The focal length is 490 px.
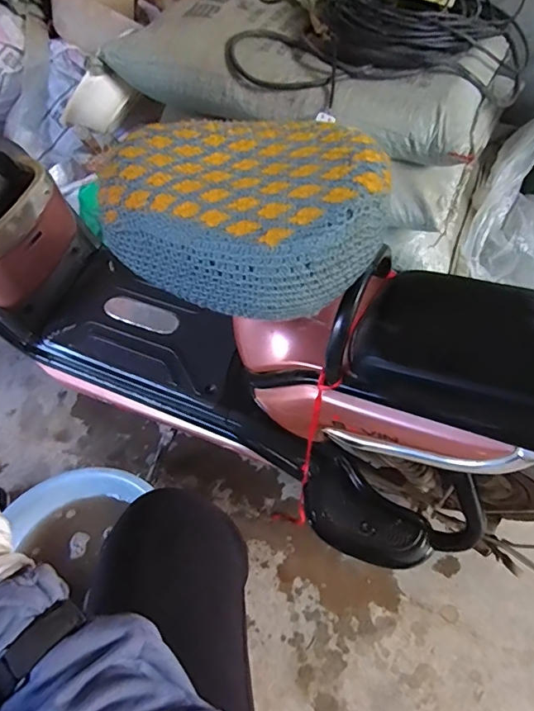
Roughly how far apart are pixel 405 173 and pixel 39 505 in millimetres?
944

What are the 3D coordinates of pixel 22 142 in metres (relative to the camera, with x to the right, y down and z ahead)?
(-0.677, -0.590, 1.383)

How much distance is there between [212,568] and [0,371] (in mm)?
983

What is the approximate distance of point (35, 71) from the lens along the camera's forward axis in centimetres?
137.4

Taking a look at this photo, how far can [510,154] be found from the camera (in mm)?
1053

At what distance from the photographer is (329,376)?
1.816 ft

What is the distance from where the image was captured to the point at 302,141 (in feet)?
1.532

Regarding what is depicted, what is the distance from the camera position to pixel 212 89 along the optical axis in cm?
102.5

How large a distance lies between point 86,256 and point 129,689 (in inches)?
32.45

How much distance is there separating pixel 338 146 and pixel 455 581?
0.745 metres

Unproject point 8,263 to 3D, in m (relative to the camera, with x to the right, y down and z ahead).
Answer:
(-0.409, -0.146, 0.782)

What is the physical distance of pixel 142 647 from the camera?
1.123 ft

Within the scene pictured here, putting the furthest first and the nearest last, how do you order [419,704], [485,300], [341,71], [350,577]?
[341,71]
[350,577]
[419,704]
[485,300]

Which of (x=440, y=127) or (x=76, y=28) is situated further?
(x=76, y=28)

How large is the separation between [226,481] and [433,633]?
0.461 metres

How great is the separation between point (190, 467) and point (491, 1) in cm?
119.1

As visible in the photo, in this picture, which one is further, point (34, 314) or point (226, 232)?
point (34, 314)

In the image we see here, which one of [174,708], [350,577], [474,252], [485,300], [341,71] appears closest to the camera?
[174,708]

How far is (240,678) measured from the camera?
17.92 inches

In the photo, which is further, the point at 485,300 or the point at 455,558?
the point at 455,558

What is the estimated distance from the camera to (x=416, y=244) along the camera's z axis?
106.6cm

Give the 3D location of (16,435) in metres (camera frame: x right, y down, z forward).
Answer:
(-0.563, 0.181, 1.093)

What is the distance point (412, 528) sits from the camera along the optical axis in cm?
68.7
